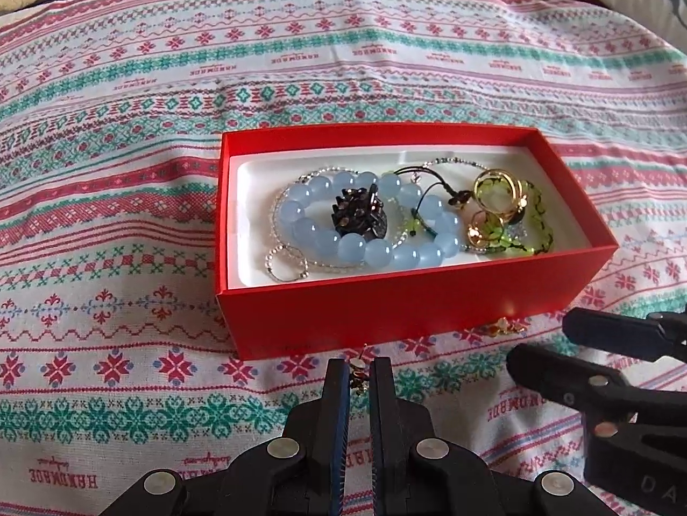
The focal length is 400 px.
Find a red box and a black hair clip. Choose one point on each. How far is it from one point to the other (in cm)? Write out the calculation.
Red box: at (342, 313), depth ≈ 15.3 cm
Black hair clip: at (358, 217), depth ≈ 16.8 cm
Difference in the image plane ≈ 3.9 cm
Depth difference = 16.8 − 15.3 = 1.5 cm
Straight-line distance = √(difference in the image plane² + depth difference²) = √(3.9² + 1.5²) = 4.2 cm
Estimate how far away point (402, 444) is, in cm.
8.1
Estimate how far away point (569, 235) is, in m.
0.190
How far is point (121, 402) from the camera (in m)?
0.132
